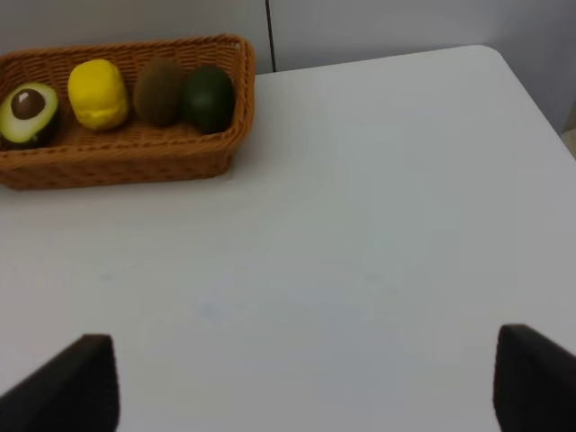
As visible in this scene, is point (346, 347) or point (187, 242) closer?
point (346, 347)

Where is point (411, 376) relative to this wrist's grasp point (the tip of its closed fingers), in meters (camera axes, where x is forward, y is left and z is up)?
(0.273, -0.086, -0.082)

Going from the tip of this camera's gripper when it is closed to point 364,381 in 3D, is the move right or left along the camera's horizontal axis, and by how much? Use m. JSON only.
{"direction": "right", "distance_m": 0.052}

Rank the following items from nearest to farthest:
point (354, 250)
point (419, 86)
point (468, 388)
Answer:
point (468, 388) → point (354, 250) → point (419, 86)

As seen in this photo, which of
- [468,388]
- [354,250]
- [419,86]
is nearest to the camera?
[468,388]

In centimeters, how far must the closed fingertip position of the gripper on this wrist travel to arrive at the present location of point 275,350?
30.5

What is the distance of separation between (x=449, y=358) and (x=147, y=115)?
384mm

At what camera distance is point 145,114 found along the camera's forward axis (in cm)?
57.7

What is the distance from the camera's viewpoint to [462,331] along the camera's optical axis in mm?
413

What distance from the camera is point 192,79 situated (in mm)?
567

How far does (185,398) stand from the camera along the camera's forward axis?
1.303 ft

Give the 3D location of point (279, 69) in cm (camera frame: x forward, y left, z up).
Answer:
(69.8, 0.9, 19.2)

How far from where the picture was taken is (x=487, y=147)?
546 millimetres

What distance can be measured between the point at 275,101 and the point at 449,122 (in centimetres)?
19.5

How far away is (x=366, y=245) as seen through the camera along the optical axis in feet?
1.562

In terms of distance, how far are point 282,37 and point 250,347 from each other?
403mm

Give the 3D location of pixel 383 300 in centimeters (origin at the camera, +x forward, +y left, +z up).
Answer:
(43.7, -7.9, -6.5)

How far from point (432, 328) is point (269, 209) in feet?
0.612

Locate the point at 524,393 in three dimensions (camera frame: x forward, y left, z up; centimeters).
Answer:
(11.3, -4.9, -3.6)

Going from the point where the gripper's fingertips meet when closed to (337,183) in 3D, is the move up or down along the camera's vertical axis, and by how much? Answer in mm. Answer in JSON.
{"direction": "up", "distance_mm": 66}

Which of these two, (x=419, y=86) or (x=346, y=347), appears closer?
(x=346, y=347)

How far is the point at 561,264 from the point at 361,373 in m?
0.191

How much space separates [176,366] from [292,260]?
0.131 metres

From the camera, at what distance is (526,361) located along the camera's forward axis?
0.111 metres

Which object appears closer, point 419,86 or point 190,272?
point 190,272

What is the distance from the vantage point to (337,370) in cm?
40.1

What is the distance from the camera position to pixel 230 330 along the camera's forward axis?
1.414 ft
